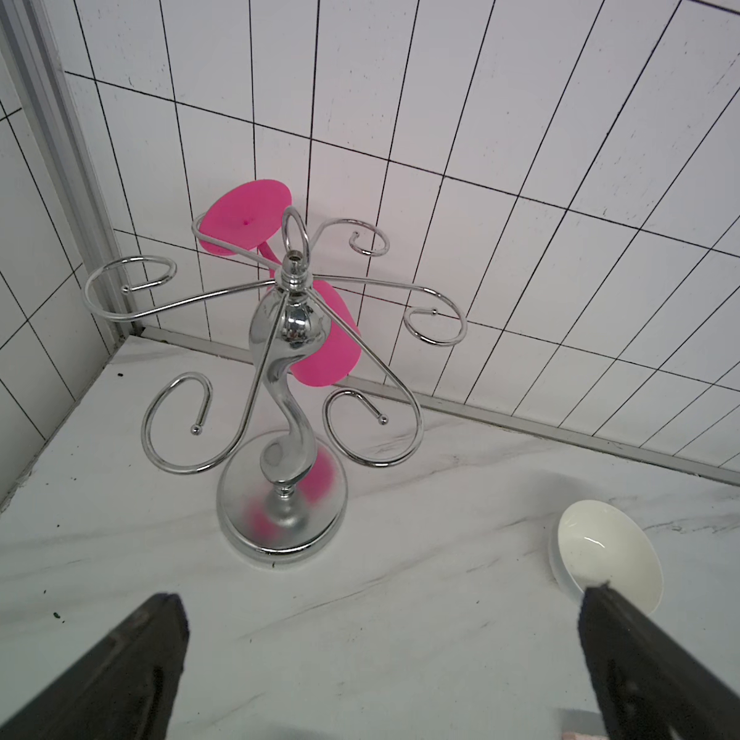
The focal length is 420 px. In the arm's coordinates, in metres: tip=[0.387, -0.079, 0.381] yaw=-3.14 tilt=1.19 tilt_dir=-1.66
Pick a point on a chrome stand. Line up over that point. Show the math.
Chrome stand: pixel (282, 484)
Going straight down, the gripper lands at: (280, 717)
Gap right in the picture ≈ -0.024 m
Gap up in the picture ≈ 0.171 m
Picture right, in the arm's axes = (cos(yaw), sin(yaw)) = (cos(-3.14), sin(-3.14)) = (-1.000, -0.002)
Picture up, in the arm's axes = (-sin(yaw), cos(yaw)) = (0.002, -1.000)
Move = gap right * picture right + gap up * picture up = -0.024 * (-1.000, -0.002) + 0.171 * (0.002, -1.000) = (0.024, -0.171) m
Goal = tip + move = (0.387, -0.079) + (0.024, -0.171) = (0.411, -0.250) m
Distance to move = sqrt(0.024^2 + (-0.171)^2) = 0.173 m
Lined up to begin with (within 0.02 m)? 0.173 >= 0.02, so no
